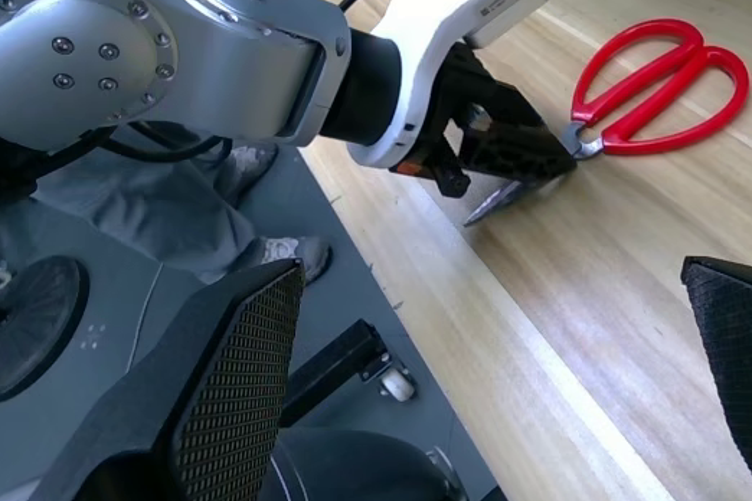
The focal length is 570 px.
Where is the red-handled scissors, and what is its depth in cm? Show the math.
Location: (692, 56)
Opposite edges: (575, 91), (749, 81)
Size in pixels = sqrt((749 - 575)^2 + (91 - 81)^2) = 174 px
Real size ≈ 9.0 cm
Distance = focal length * real size / size in pixels = 570 * 9.0 / 174 = 29.5 cm
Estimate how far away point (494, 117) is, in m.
0.267
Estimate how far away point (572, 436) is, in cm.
24.3
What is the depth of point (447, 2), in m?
0.222
